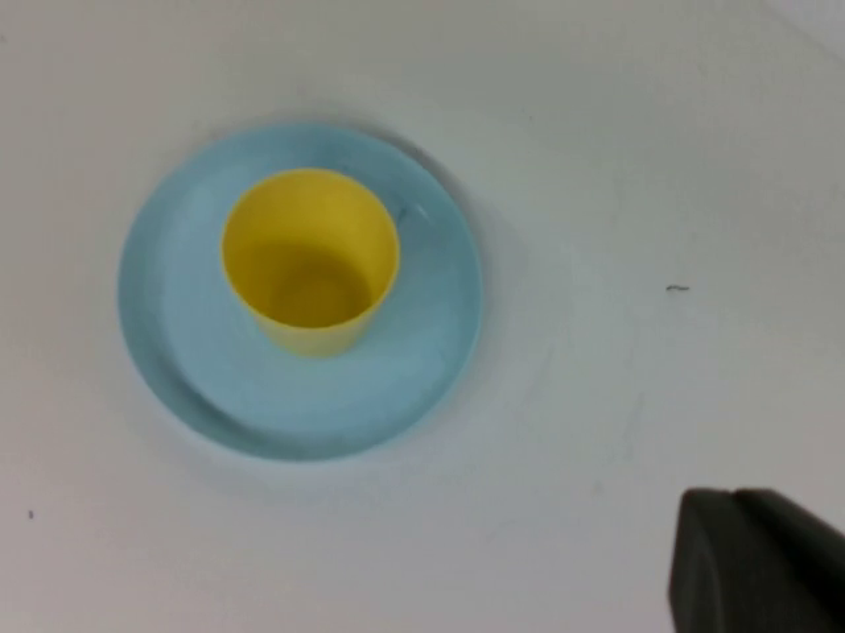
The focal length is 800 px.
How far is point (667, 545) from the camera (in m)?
0.430
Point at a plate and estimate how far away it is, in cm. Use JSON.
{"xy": [256, 398], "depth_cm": 42.3}
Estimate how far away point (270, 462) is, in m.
0.419
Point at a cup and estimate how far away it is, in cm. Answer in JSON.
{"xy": [309, 249], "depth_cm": 43.6}
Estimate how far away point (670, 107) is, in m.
0.497
